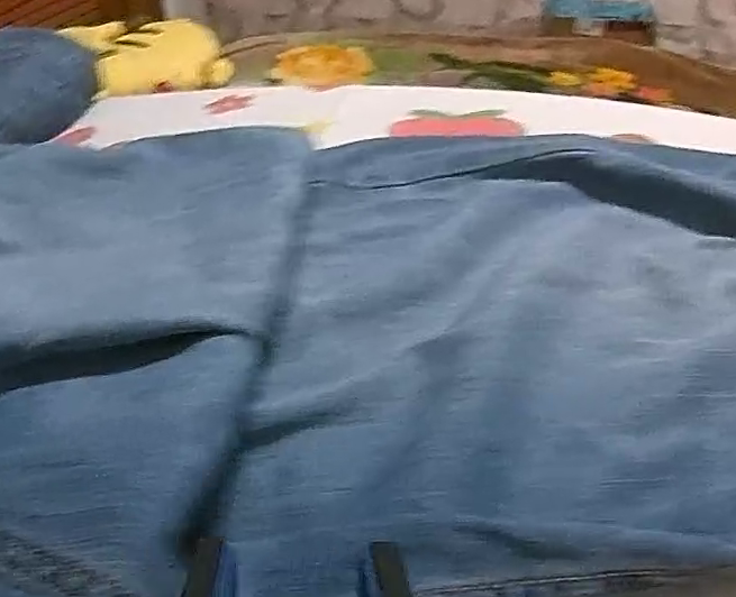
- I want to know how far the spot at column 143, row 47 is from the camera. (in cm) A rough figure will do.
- 131 centimetres.
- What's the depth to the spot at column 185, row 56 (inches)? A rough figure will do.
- Roughly 52 inches from the viewpoint.
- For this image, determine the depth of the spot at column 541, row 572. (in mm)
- It's about 159 millimetres away.
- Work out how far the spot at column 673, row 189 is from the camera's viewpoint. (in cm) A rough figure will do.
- I'd say 29 centimetres.
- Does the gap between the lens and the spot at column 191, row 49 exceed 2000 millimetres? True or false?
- false
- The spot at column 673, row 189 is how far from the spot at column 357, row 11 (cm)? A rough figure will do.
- Roughly 197 centimetres.
